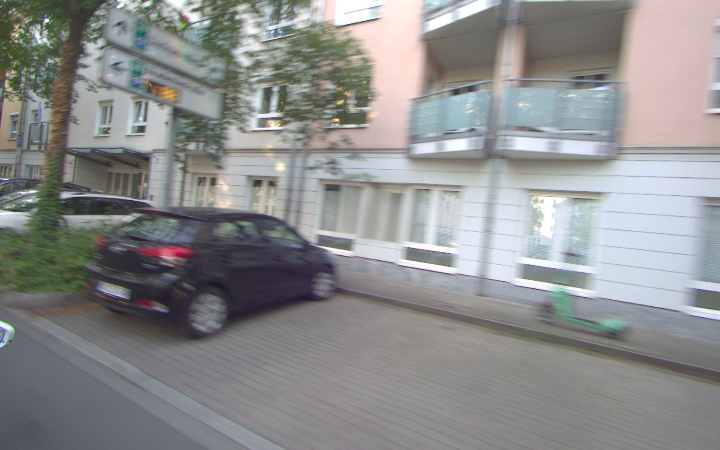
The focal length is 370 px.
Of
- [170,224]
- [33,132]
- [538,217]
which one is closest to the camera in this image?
[170,224]

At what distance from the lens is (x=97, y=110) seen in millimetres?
17571

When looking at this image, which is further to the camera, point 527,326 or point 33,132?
point 33,132

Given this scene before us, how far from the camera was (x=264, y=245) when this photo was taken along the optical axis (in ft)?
17.2

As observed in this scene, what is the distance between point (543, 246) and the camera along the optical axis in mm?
7886

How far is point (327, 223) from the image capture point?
424 inches

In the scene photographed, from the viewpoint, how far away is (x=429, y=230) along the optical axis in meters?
9.13

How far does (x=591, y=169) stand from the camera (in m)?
7.33

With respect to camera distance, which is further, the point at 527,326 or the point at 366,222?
the point at 366,222

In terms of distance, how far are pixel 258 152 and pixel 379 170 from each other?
4452 mm

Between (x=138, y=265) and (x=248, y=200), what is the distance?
8.56 m

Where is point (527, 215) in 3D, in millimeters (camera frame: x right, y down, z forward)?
(3601, -422, 8035)

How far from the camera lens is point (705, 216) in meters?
6.61

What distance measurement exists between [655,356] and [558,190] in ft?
11.8

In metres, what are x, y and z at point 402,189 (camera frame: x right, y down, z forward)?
(1.03, -1.10, 9.36)

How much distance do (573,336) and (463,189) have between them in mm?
4160

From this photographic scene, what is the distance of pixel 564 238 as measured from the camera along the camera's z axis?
765 cm

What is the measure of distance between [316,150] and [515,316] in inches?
273

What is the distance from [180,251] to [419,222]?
6.34 m

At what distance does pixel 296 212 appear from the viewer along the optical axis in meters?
10.9

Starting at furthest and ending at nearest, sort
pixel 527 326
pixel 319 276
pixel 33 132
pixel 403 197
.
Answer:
1. pixel 33 132
2. pixel 403 197
3. pixel 319 276
4. pixel 527 326

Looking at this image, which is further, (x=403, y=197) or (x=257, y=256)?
(x=403, y=197)

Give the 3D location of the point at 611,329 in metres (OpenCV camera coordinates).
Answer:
(3.68, 1.34, 5.46)
